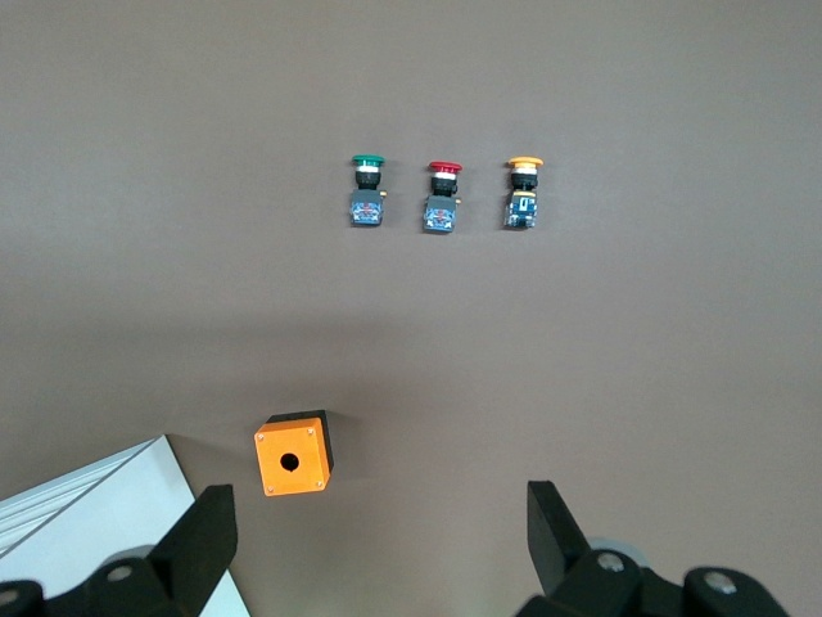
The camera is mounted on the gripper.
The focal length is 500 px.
how far forward along the gripper's axis is the orange box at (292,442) relative to the finger tips
Answer: 15.7 inches
how much to nudge the hand left or right for the orange box
Answer: Left: 5.0 inches
